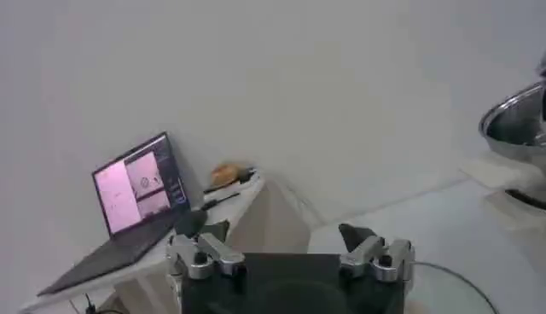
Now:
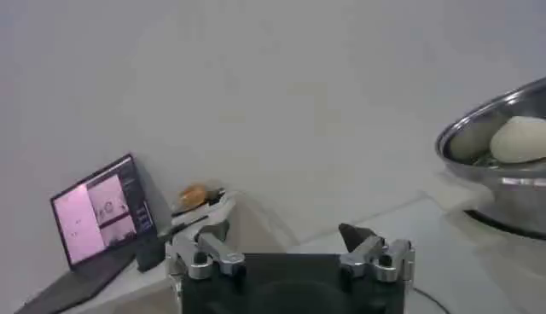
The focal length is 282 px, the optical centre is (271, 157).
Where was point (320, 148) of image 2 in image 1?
[351, 129]
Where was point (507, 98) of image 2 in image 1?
out of view
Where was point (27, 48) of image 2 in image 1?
[71, 29]
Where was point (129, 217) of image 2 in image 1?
[163, 192]
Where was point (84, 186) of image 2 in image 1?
[122, 162]
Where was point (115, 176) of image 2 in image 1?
[151, 153]
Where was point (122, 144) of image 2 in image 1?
[157, 121]
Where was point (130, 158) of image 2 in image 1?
[165, 136]
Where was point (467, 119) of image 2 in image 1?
[515, 100]
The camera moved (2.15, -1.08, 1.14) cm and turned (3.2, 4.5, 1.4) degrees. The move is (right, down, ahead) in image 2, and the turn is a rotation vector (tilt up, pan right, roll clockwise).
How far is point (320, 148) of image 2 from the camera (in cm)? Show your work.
In image 1: (351, 129)
Lens distortion: small
Corrected for the turn = (351, 129) rotated by (-3.2, -4.5, -1.4) degrees = (327, 144)
Shift in x = 327 - 320 = 7 px, too small to triangulate
Estimated depth ~ 72.3 cm
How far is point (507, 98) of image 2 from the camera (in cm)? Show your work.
In image 1: out of view, so can't triangulate
Estimated depth ~ 41.9 cm
